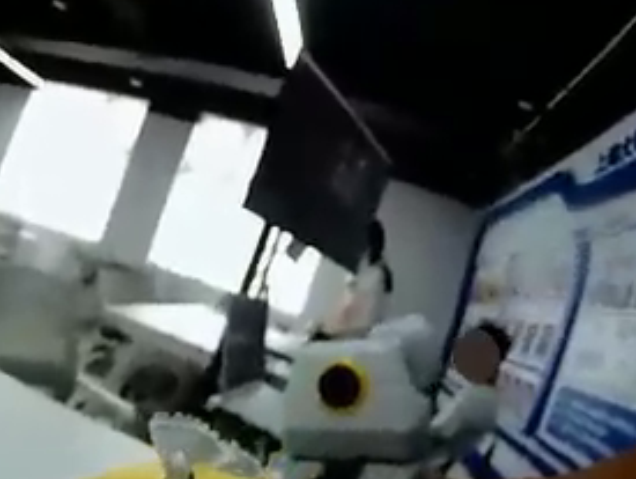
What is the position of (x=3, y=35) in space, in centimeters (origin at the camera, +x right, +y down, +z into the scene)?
(-309.4, -216.2, 396.0)

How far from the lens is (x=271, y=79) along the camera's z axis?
4.26 m

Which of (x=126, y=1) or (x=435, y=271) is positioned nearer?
(x=126, y=1)

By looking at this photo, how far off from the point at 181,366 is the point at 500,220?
3.12m

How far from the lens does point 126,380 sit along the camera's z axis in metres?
2.17

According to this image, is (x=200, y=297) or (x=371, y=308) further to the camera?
(x=200, y=297)

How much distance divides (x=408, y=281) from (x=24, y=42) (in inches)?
178.76

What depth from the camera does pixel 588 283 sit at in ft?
7.67

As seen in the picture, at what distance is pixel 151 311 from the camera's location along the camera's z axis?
266.1 centimetres

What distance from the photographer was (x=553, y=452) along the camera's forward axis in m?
1.97

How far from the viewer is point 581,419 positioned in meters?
1.89

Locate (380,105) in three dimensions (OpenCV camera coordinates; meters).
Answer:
(0.579, -1.141, 4.150)

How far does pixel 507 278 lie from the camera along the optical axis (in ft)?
11.75

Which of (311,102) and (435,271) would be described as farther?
(435,271)

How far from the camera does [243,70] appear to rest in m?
4.22

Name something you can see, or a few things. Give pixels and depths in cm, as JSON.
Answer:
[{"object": "dark hanging monitor", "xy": [315, 167], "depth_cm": 109.7}]

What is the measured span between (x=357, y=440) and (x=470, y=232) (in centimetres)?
481.3

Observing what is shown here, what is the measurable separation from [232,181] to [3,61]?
110.04 inches
